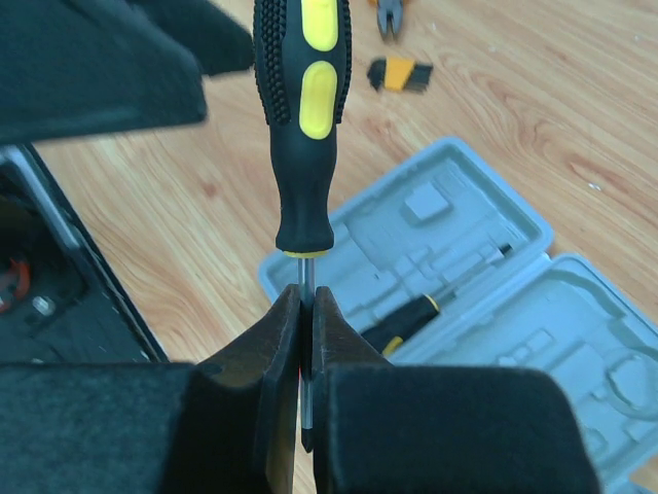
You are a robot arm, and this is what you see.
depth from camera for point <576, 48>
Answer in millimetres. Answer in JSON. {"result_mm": 370}
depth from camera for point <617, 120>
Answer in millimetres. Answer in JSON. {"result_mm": 338}
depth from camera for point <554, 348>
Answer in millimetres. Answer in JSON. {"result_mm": 278}
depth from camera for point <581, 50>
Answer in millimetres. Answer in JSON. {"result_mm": 369}
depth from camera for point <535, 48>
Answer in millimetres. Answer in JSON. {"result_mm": 377}
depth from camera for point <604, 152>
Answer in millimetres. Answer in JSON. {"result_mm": 330}
